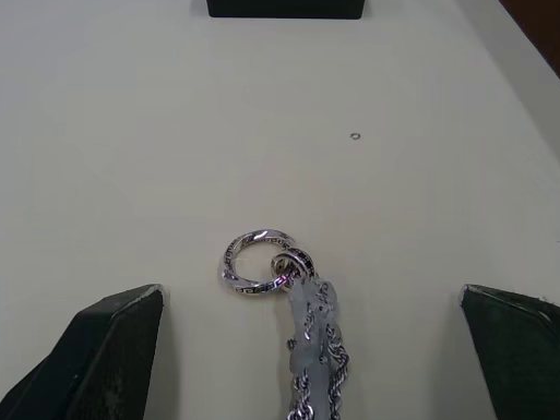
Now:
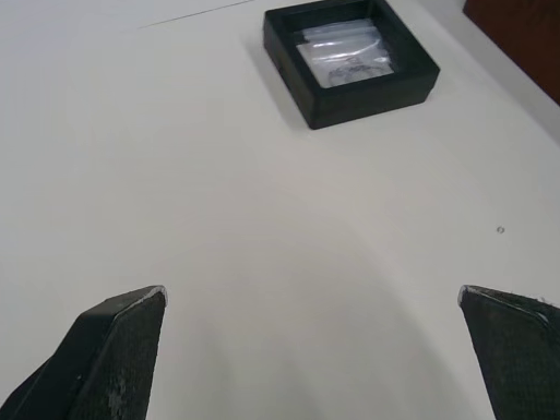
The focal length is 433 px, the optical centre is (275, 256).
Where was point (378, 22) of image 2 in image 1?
out of view
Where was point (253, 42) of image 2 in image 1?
out of view
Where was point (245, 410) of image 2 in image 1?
out of view
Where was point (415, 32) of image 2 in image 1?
out of view
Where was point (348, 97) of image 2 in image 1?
out of view
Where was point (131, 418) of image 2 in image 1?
on the gripper
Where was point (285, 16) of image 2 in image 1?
out of view
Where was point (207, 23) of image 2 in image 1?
out of view
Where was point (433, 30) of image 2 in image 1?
out of view
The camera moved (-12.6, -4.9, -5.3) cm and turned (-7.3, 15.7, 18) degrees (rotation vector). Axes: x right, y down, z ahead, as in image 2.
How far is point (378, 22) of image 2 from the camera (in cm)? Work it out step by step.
Match in image 1: out of view, so can't triangulate
Depth ≈ 22.9 cm
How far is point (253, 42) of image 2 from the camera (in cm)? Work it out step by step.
Match in image 1: out of view, so can't triangulate
Depth ≈ 24.0 cm
